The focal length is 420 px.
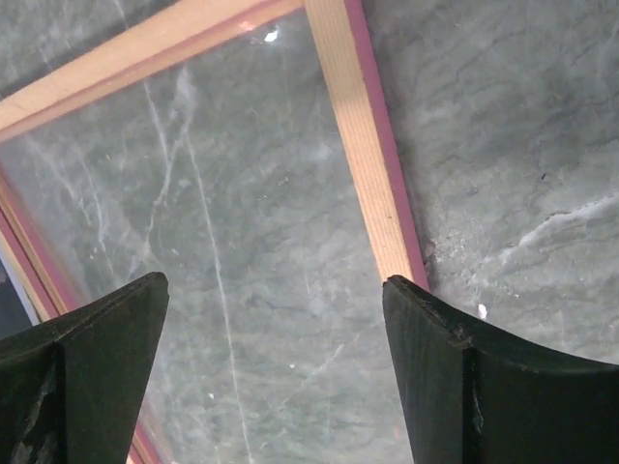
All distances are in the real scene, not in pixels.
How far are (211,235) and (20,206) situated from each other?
0.198 meters

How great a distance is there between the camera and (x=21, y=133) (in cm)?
29.4

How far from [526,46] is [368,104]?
0.193ft

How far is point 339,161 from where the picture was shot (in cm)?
20.0

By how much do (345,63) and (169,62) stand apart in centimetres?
10.1

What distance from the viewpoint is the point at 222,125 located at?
0.218 meters

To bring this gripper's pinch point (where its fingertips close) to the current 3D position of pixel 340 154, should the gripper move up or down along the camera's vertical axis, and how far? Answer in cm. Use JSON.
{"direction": "up", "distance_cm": 5.5}

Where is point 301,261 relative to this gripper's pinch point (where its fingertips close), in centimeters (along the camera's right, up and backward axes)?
(0.8, 0.1, -8.7)

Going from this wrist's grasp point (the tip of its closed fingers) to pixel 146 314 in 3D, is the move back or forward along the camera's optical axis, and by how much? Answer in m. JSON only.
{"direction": "back", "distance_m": 0.024}

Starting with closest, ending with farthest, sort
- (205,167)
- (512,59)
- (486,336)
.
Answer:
(486,336) → (512,59) → (205,167)

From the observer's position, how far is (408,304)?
0.117 meters

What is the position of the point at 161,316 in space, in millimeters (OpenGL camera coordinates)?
(-50, -29, -140)

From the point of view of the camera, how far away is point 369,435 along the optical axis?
0.275m

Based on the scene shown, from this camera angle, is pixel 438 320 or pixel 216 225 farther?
pixel 216 225

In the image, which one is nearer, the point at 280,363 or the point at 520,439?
the point at 520,439

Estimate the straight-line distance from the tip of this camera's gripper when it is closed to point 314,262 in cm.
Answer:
8.5

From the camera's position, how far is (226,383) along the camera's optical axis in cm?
31.7

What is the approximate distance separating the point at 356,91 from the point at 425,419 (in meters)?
0.123

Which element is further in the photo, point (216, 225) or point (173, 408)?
point (173, 408)

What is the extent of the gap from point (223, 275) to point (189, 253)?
1.11 inches

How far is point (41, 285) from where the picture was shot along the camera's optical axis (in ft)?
1.201

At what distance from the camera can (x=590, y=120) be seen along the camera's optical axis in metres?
0.153

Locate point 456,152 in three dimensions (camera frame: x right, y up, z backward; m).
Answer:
(0.061, 0.033, -0.176)

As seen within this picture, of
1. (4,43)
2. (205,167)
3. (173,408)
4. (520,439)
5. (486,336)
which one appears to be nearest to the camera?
(520,439)

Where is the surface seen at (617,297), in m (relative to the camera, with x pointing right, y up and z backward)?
(0.125, -0.027, -0.175)

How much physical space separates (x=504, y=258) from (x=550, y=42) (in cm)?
8.7

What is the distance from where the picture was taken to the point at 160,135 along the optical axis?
9.44 inches
